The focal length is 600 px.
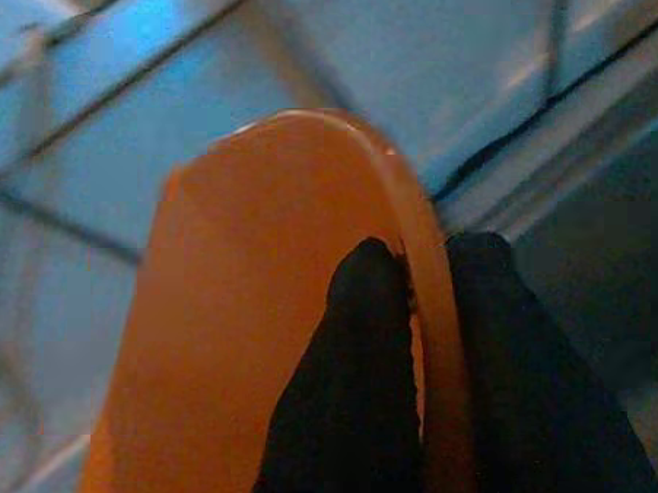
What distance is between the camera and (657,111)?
348 millimetres

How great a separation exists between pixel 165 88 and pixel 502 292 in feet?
1.083

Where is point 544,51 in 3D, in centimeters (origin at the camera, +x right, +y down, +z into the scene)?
(16.4, -14.7, 43.3)

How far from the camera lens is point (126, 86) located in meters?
0.357

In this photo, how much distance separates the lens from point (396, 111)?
0.418m

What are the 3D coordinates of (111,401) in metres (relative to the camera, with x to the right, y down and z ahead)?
(-0.079, 0.057, 0.226)

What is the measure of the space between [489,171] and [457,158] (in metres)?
0.028

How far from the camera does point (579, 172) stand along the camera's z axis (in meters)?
0.355

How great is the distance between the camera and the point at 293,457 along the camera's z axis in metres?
0.062

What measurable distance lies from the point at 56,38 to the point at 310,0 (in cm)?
14.9

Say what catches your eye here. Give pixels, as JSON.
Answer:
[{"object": "orange plate", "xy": [254, 355]}]

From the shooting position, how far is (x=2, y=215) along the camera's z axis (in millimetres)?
357

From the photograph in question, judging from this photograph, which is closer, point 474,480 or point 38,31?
point 474,480

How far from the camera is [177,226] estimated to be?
0.666 feet

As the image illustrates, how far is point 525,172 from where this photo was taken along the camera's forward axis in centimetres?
39.1

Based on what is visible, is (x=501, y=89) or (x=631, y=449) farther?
(x=501, y=89)

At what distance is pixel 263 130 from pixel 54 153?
0.252 m

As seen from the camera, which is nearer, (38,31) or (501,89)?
(38,31)
